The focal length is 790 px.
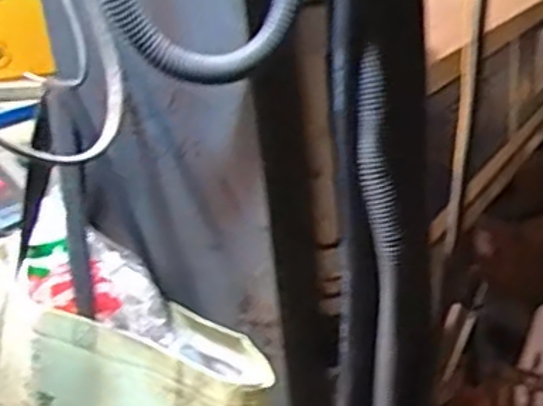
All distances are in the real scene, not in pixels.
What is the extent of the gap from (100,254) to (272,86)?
0.684 feet

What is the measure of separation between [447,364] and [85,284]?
1047 millimetres

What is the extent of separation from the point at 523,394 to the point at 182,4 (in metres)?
1.463

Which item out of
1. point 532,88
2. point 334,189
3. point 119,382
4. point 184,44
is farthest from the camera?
point 532,88

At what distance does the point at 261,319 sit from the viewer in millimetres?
614

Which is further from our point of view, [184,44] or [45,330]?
[45,330]

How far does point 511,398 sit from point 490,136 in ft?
2.965

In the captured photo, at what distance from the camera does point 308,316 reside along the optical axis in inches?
30.47

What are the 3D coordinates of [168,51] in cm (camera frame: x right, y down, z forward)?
(-6.6, -9.7, 52.7)

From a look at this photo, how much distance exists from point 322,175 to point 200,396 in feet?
0.844

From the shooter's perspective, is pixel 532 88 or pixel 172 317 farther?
pixel 532 88

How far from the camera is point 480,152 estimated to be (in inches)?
91.33

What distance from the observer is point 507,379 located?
177.0 cm

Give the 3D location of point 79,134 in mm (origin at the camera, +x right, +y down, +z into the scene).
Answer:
(-141, -50, 606)

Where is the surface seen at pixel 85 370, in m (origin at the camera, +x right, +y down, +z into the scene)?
(-0.140, 0.126, 0.599)

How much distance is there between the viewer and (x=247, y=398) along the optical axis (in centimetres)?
54.2

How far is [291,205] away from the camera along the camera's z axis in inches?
29.41

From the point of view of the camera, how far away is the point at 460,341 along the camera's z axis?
1510mm

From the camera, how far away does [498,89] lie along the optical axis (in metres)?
2.367

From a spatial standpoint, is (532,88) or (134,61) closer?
(134,61)

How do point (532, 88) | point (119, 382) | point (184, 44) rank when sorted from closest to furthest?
1. point (184, 44)
2. point (119, 382)
3. point (532, 88)

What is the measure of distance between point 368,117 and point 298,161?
0.193 metres

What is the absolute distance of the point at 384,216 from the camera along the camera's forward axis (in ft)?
1.825
